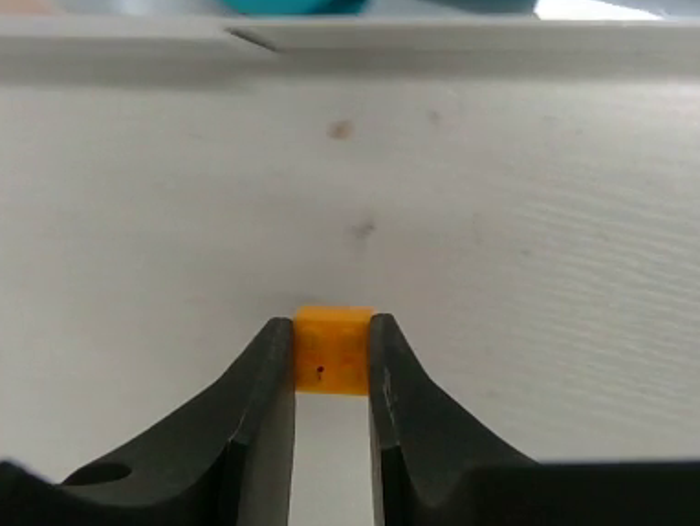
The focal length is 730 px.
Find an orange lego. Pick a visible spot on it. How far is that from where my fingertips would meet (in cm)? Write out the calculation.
Where the fingertips would meet: at (333, 332), depth ≈ 14.9 cm
Orange lego: at (332, 354), depth ≈ 14.2 cm
Ahead = object depth − fingertip depth = 14.2 − 14.9 = -0.7 cm
Right of the fingertips ≈ 0.0 cm
Down from the fingertips ≈ 0.4 cm
Distance = √(ahead² + right² + down²) = √((-0.7)² + 0.0² + 0.4²) = 0.8 cm
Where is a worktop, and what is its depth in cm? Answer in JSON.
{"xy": [594, 252], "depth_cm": 18.3}
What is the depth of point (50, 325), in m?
0.21
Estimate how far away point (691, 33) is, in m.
0.16
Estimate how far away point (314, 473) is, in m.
0.20
